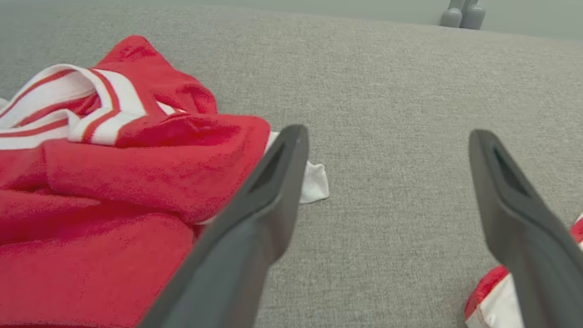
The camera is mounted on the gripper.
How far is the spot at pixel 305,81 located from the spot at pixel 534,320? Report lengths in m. 0.25 meters
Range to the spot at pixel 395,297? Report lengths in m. 0.20 meters
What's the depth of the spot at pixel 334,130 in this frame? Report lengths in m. 0.27 meters
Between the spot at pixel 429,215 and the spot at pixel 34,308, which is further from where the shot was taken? the spot at pixel 429,215
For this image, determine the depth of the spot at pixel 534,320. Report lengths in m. 0.06 meters
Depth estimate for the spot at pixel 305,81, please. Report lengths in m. 0.30 meters
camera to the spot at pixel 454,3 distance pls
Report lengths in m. 0.65 meters
